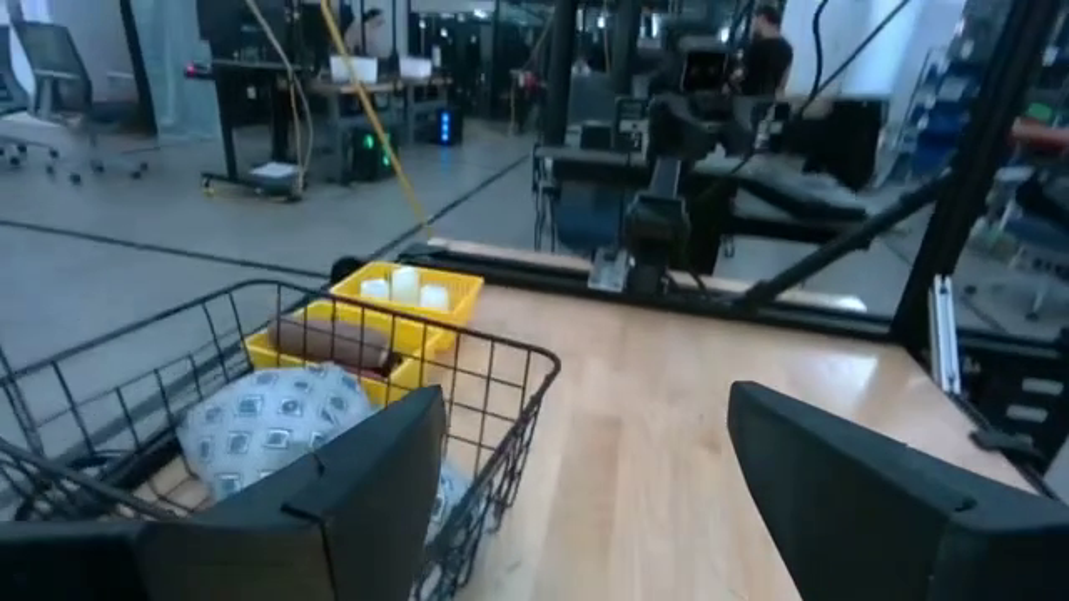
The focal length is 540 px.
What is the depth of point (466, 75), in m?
5.878
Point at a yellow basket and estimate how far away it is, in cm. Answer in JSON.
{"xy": [261, 351], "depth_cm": 49.4}
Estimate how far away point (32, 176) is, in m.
4.107
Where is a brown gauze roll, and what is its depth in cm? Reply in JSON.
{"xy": [339, 343], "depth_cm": 51.0}
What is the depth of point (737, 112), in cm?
54.2
